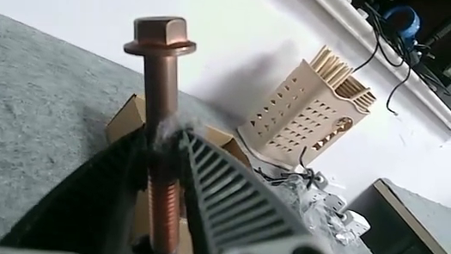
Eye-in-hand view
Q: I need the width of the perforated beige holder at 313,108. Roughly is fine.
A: The real width of the perforated beige holder at 313,108 is roughly 20 cm.
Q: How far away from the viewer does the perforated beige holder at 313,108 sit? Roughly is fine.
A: The perforated beige holder at 313,108 is at a depth of 58 cm.
